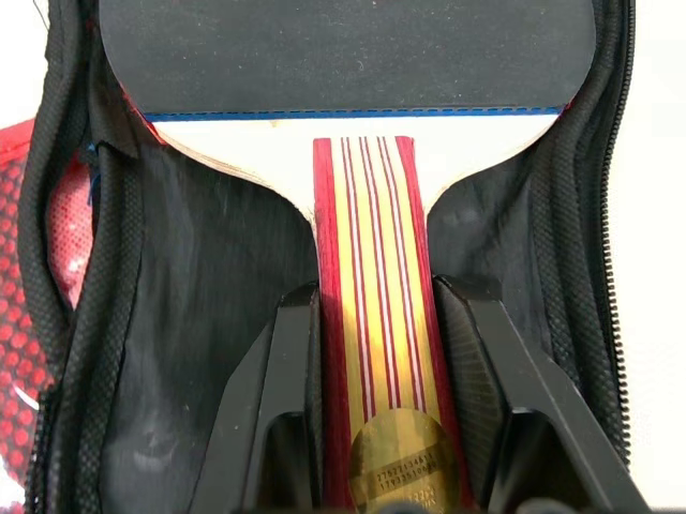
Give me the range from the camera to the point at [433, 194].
Roughly 105 mm.
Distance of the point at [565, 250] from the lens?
Its depth is about 115 mm.
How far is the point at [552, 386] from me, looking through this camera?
Depth: 62 mm.
